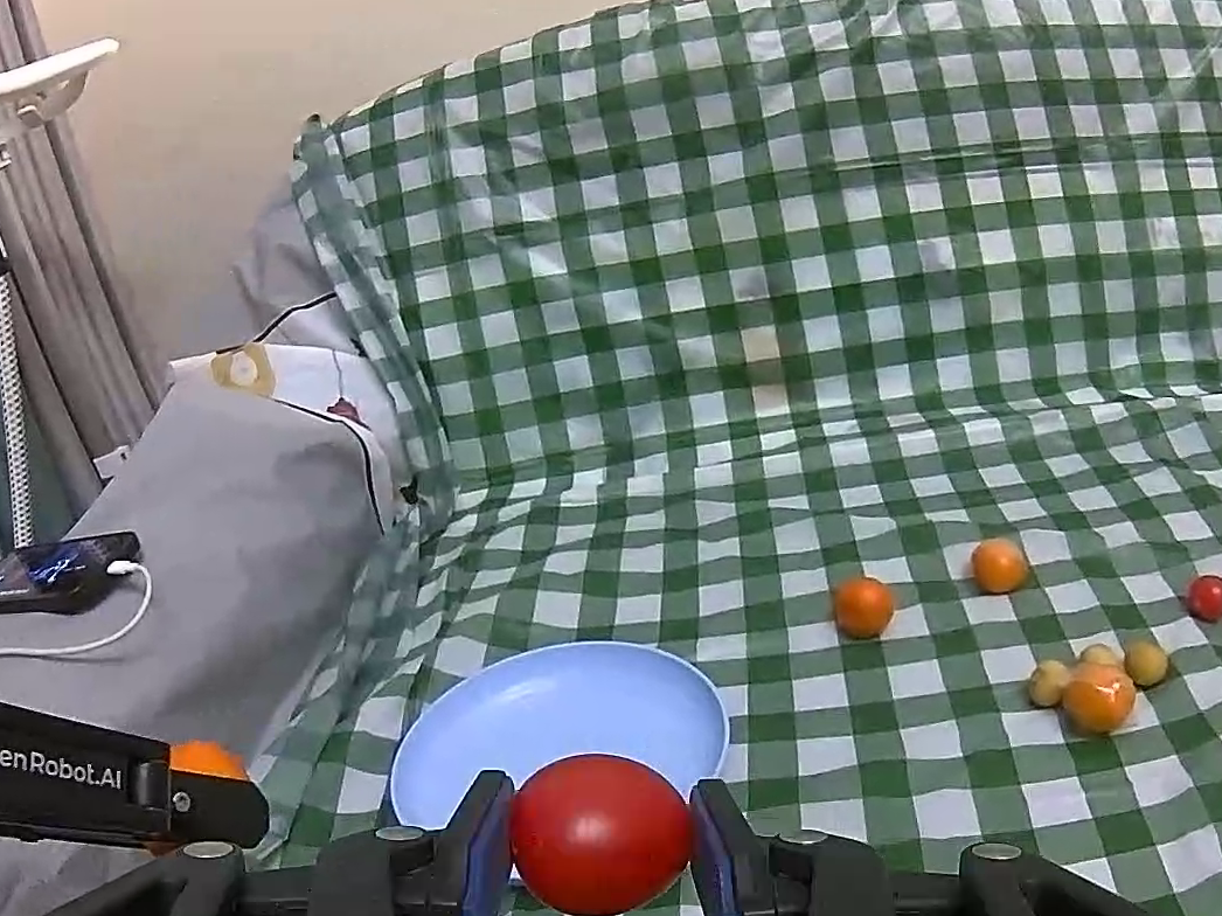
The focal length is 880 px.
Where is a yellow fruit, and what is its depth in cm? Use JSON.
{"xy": [1146, 665], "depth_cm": 43.3}
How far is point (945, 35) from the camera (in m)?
0.64
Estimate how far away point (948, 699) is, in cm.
47.8
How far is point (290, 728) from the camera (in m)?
0.54
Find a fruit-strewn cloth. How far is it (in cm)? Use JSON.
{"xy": [737, 302], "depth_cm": 77.2}
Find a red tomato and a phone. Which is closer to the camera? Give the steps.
Red tomato: pixel (601, 833), depth: about 12.1 cm
Phone: pixel (49, 575), depth: about 49.6 cm
Compare the depths: 12.1 < 49.6
Answer: red tomato
